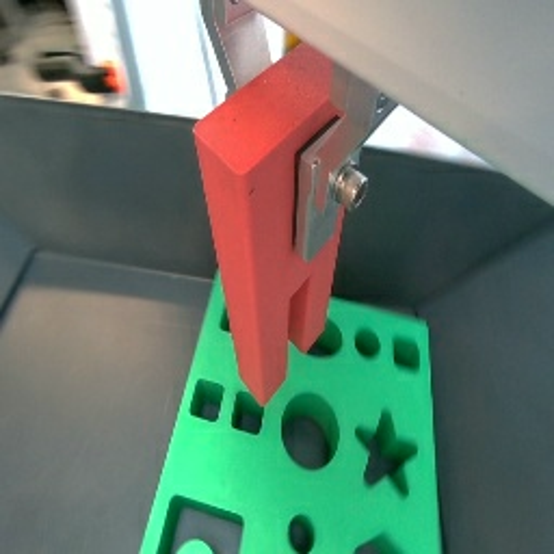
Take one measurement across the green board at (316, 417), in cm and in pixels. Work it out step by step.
Actual size: about 23.3 cm
Opposite edges: (178, 417), (431, 417)
Size in the image = 431 - 178 = 253 px
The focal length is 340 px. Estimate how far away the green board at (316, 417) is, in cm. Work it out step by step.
Depth = focal length * actual size / size in the image = 340 * 23.3 / 253 = 31.3 cm
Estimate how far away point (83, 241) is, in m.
0.417
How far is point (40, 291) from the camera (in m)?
0.409
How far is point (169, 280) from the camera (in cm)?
42.5
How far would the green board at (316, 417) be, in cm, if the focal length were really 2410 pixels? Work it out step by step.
Depth = focal length * actual size / size in the image = 2410 * 23.3 / 253 = 221.9 cm
